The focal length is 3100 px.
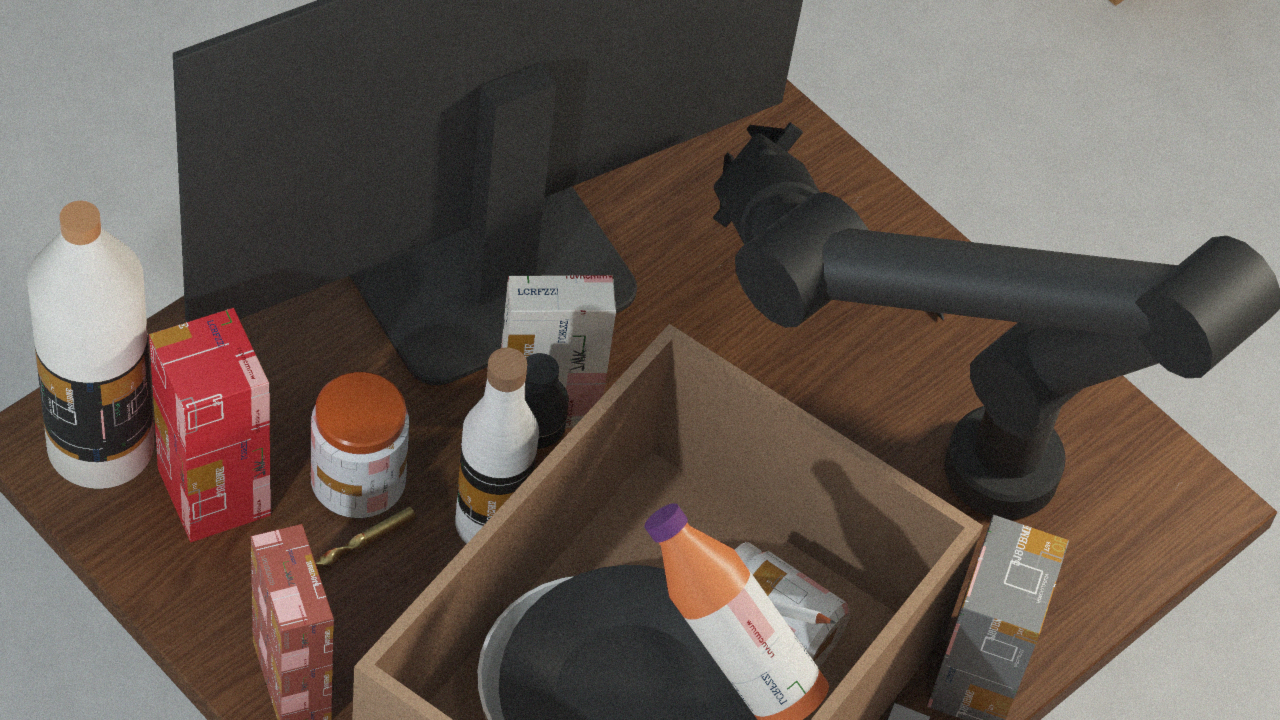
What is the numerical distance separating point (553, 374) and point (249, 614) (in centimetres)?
31.2

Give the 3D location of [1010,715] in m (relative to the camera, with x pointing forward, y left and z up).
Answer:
(2.503, -0.299, -0.287)

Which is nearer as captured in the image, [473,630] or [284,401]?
[473,630]

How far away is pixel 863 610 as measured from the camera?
2.543m

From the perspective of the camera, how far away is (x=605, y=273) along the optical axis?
2.705 meters

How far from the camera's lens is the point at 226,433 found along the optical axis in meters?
2.417

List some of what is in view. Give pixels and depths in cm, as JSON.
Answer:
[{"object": "monitor", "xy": [443, 148], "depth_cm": 250.6}, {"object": "bottle", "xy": [736, 621], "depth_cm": 230.4}]

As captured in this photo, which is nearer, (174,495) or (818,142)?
(174,495)

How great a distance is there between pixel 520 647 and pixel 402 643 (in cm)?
12.4

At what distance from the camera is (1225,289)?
7.425 feet

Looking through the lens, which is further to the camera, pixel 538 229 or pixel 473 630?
pixel 538 229

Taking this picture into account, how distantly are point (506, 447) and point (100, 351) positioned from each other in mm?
322

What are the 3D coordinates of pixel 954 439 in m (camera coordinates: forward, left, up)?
(2.610, -0.264, -0.067)

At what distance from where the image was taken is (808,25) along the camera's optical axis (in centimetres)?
407.5

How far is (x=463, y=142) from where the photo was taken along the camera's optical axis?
2.515m

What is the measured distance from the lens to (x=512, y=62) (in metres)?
2.463

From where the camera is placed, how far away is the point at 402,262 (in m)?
2.691

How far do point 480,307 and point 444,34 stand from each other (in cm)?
35.2
